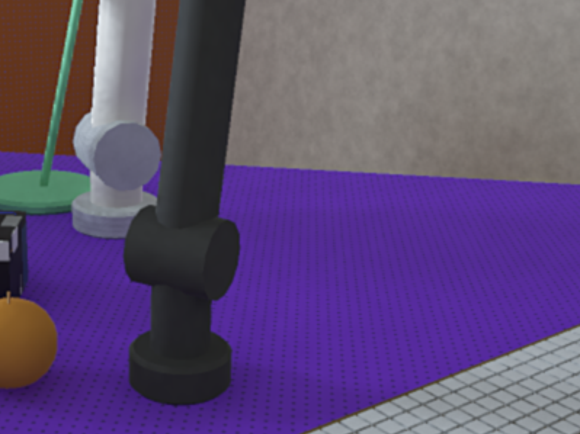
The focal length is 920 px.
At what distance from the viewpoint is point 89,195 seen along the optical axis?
117.3 centimetres

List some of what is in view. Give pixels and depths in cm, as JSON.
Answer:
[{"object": "keyboard", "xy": [505, 421], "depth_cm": 73.4}]

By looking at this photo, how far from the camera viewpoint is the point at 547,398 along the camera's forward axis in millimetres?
778

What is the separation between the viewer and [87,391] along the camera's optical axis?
763 mm

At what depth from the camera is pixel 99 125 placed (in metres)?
1.102

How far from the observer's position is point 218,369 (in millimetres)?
756

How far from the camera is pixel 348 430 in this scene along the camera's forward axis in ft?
2.308

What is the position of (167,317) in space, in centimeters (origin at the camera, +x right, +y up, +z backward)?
(-10.0, -8.2, -74.4)

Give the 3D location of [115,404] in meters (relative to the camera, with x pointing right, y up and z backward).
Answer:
(-0.144, -0.155, -0.746)

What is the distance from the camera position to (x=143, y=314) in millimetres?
918

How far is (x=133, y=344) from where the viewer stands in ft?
2.543
